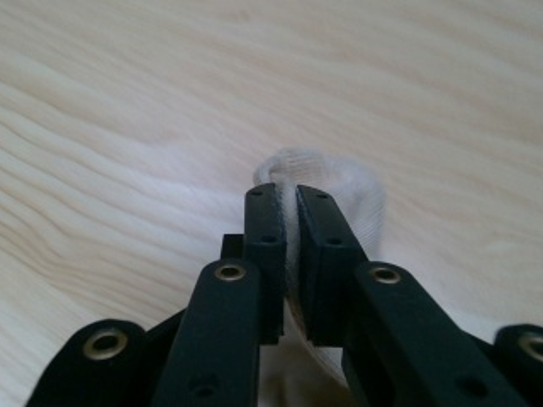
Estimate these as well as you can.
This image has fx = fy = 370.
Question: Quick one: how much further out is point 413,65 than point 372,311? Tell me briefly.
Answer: About 15.6 centimetres further away.

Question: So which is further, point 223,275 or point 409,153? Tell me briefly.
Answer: Point 409,153, by depth.

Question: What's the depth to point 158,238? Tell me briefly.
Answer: Looks like 14.8 centimetres.

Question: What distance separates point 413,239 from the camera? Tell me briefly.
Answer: Around 16.3 centimetres.

